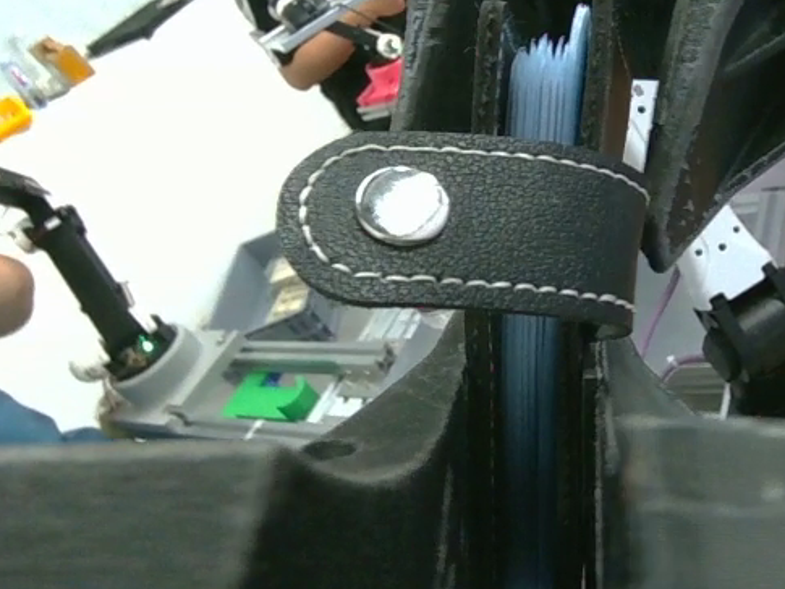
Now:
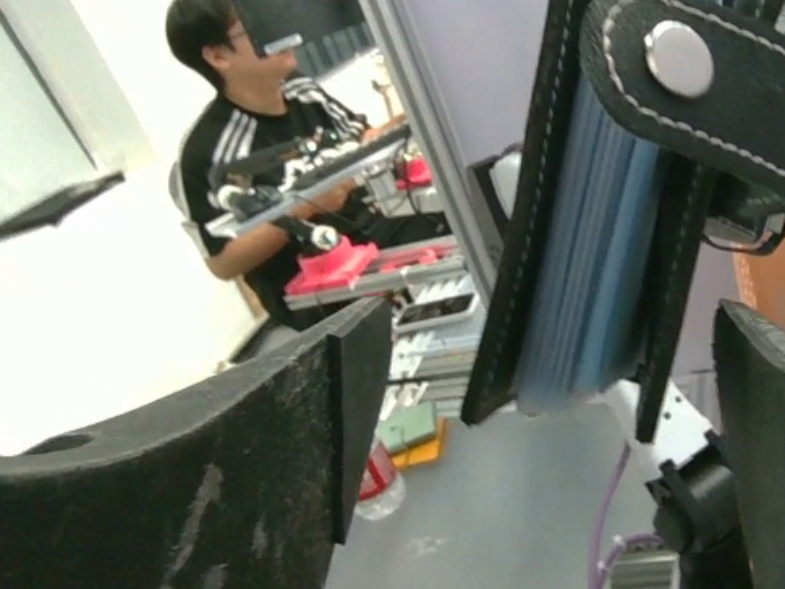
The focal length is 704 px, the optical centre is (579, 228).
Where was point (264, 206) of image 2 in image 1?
[311, 16]
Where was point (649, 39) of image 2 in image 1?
moved
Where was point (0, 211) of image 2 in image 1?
[99, 25]
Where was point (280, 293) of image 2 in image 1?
[354, 105]
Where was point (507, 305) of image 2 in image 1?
moved
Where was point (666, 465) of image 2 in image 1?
[716, 298]
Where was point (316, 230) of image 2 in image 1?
[381, 39]
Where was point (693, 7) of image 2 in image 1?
moved
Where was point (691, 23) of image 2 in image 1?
moved
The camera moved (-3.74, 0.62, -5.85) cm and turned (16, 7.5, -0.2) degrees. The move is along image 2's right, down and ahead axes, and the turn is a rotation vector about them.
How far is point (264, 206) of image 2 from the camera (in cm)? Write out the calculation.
Same point in image 1: (311, 16)
Lens distortion: small
With the camera's turn undone = (311, 16) rotated by (-16, -7.5, 0.2) degrees = (214, 212)
Parallax in x = 214 - 264 = -50 px
Pixels from centre = 214 - 579 = -365 px
Depth = (focal length × move right - pixels from centre × move ahead) / parallax = (704 × (-3.74) - (-365) × (-5.85)) / (-50) = (-2632.96 - 2135.25) / (-50) = -4768.21 / (-50) = 95.4 cm
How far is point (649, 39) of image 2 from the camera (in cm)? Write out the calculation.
Same point in image 1: it moved, so can't triangulate
Depth by eye ≈ 11.7 cm
